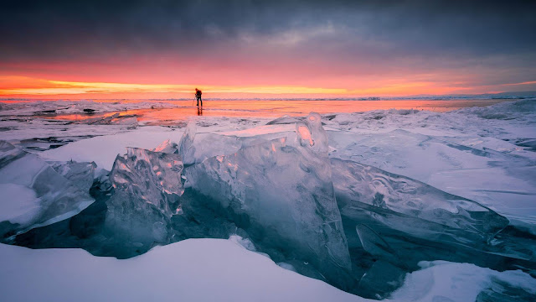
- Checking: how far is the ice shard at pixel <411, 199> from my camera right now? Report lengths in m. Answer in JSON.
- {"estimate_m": 1.45}
